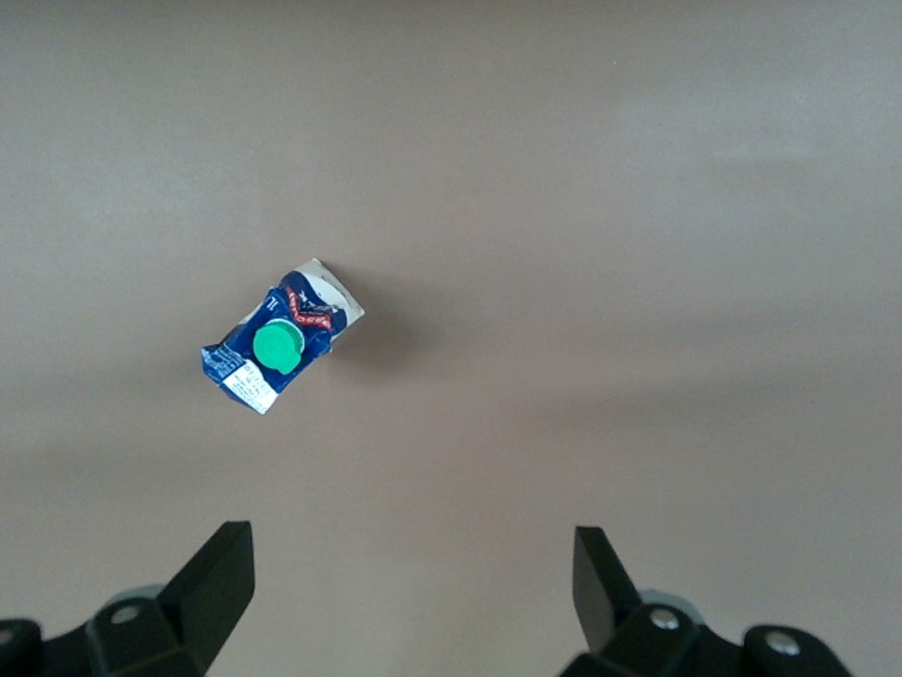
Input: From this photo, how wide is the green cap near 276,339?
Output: About 34 millimeters
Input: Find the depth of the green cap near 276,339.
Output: About 369 millimeters
